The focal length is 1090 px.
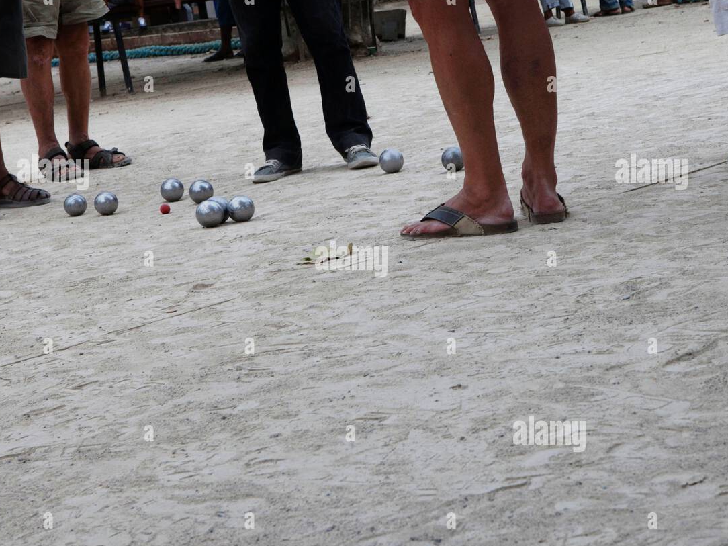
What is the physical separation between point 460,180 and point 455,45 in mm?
1170

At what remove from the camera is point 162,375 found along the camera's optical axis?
2587mm

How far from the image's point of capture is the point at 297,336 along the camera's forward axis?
274 cm

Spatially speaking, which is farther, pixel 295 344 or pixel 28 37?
pixel 28 37

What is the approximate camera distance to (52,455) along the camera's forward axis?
2.18 m

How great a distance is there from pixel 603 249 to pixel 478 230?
0.52 meters

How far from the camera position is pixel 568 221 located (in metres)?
3.58

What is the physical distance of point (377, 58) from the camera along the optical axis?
11777 millimetres

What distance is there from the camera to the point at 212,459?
81.3 inches

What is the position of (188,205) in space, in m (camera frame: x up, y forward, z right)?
(0.31, 5.01, -0.81)

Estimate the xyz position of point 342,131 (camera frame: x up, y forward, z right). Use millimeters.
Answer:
(714, 5515, -111)

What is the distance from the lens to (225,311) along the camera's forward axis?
308cm

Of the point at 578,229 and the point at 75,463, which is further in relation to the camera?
the point at 578,229

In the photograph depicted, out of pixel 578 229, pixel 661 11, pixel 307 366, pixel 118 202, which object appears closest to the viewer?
pixel 307 366

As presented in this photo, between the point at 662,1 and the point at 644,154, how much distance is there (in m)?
10.3

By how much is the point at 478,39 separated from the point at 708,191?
3.10 feet

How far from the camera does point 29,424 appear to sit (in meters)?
2.37

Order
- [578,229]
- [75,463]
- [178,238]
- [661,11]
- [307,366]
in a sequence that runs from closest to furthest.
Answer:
1. [75,463]
2. [307,366]
3. [578,229]
4. [178,238]
5. [661,11]

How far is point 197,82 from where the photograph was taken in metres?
11.7

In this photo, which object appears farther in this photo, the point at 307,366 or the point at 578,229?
the point at 578,229

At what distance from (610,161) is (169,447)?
2.88 metres

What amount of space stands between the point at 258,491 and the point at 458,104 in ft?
6.38

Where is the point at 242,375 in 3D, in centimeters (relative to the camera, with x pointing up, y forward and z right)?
(-24, 251, -28)
